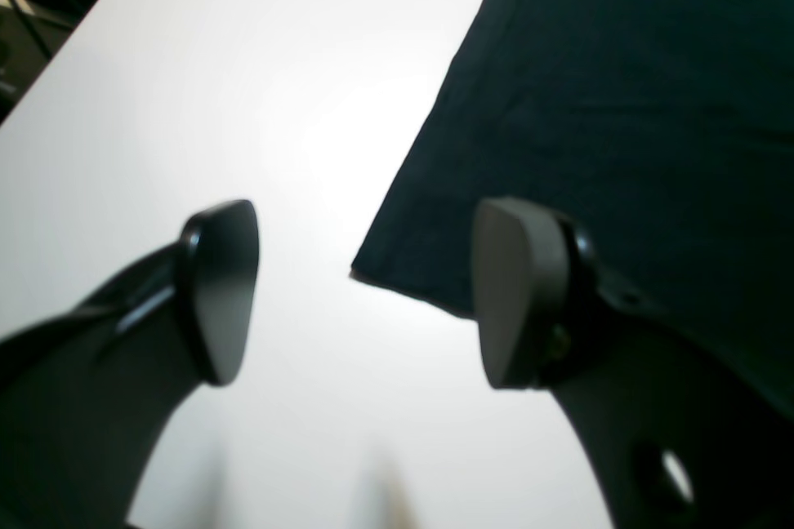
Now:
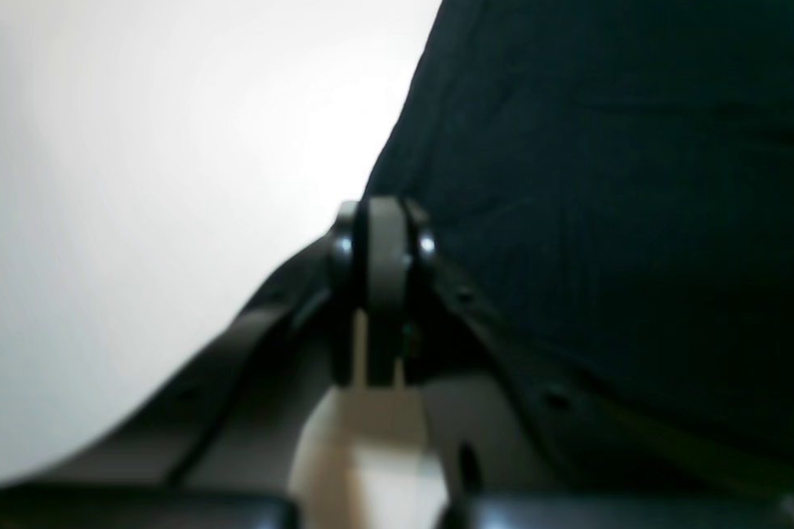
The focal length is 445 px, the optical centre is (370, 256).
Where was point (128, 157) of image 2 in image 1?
[205, 168]
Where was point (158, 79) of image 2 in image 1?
[231, 105]
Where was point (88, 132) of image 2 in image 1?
[174, 147]
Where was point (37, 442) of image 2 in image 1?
hidden
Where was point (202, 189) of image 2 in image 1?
[263, 196]
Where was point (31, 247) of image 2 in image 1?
[128, 236]
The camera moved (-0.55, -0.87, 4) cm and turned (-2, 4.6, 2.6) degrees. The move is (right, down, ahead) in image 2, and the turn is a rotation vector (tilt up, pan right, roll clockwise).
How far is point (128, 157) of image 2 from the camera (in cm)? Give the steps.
Same point in image 1: (205, 168)
Lens distortion: small
Without the rotation = (205, 168) rotated by (2, -4.6, -2.6) degrees = (157, 157)
Shift in x = 157 - 128 = 29 px
Pixels from centre = 157 - 370 = -213 px
Depth = (focal length · move right - pixels from centre · move ahead) / shift = (445 · (-0.55) - (-213) · 4) / 29 = (-244.75 - (-852)) / 29 = 607.25 / 29 = 20.9 cm
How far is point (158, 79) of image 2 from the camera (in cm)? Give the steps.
Same point in image 1: (231, 105)
Lens distortion: small
Without the rotation = (231, 105) rotated by (2, -4.6, -2.6) degrees = (181, 90)
Shift in x = 181 - 158 = 23 px
Pixels from centre = 181 - 370 = -189 px
Depth = (focal length · move right - pixels from centre · move ahead) / shift = (445 · (-0.55) - (-189) · 4) / 23 = (-244.75 - (-756)) / 23 = 511.25 / 23 = 22.2 cm
